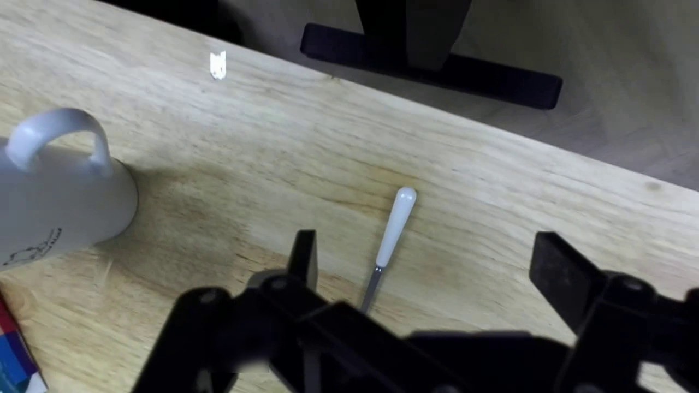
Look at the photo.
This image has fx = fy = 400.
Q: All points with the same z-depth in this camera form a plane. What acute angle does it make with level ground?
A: 9 degrees
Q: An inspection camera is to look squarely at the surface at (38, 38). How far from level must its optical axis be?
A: 90 degrees
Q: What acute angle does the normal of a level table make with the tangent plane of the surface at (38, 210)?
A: 7 degrees
